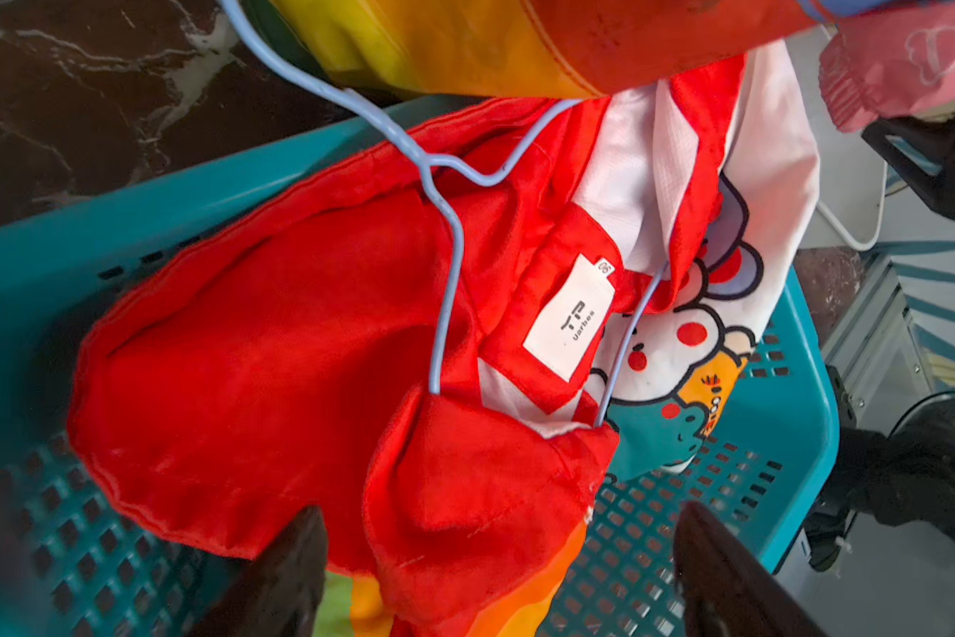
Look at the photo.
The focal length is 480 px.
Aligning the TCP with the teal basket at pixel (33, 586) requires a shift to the left.
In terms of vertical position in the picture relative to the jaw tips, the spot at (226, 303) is further up.
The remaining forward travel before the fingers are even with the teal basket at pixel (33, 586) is 0.3 in.
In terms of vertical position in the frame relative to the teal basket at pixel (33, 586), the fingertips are further up.
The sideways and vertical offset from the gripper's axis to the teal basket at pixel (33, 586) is 4.5 in to the left and 1.3 in down.
